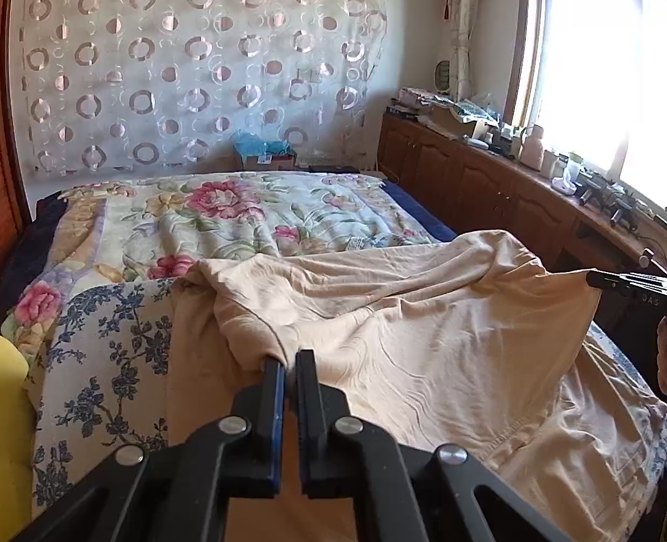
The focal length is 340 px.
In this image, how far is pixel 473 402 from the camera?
26.7cm

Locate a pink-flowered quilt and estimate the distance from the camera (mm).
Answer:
(240, 207), 1093 mm

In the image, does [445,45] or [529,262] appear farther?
[445,45]

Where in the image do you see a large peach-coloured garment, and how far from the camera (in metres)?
(430, 337), 0.328 metres

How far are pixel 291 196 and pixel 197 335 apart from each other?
1.035 meters

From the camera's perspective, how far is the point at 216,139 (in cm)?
183.4

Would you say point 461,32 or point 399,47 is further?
point 399,47

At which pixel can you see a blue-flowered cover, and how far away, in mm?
(104, 348), 245 mm

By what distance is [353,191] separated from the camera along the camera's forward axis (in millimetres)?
1397

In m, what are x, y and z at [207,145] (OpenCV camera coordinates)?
(-0.749, -0.769, 1.828)

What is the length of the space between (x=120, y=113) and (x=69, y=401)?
1891mm

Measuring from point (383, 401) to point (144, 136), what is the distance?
1978mm

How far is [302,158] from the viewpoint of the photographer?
6.832 feet

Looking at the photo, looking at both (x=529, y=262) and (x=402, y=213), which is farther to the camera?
(x=402, y=213)

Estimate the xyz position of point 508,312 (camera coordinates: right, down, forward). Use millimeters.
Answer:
(214, 48, 366)

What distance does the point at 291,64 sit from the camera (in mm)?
1747

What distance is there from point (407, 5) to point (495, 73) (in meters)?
0.777

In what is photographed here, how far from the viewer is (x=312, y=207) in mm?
1202

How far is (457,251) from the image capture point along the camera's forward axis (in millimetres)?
451

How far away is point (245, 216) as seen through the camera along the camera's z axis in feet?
3.419
